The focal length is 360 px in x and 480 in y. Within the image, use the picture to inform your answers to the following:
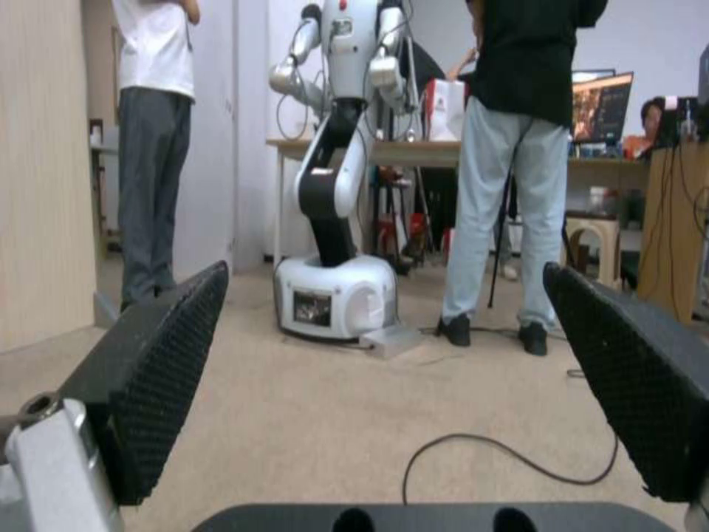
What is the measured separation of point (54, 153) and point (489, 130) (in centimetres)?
143.5

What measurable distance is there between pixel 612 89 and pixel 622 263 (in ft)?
2.252

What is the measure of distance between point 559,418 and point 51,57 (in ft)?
5.529

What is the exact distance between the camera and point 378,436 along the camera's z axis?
842 mm

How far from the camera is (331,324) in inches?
52.41

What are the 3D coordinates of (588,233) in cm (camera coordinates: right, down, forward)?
(125.0, -13.7, 193.3)

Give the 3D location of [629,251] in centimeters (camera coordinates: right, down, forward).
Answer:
(145.9, -6.5, 191.1)

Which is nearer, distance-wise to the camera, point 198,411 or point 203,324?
point 203,324

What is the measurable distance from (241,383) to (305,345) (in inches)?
12.08

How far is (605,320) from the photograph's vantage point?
0.300ft

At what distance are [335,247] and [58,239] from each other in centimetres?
91.8

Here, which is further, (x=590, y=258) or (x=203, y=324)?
(x=590, y=258)

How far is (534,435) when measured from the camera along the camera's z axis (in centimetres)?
89.7

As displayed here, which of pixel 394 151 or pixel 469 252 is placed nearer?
pixel 469 252

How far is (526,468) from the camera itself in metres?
0.779

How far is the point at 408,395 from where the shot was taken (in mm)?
1020

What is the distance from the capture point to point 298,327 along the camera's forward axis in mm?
1377

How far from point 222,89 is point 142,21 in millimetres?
664

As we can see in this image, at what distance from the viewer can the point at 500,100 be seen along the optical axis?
48.86 inches

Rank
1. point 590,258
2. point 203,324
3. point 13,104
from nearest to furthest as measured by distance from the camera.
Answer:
point 203,324
point 13,104
point 590,258

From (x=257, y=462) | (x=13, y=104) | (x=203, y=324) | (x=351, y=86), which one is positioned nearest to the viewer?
(x=203, y=324)

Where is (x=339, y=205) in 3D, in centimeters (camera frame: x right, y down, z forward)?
(-6.5, -16.5, 128.6)

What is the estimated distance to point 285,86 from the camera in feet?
4.586
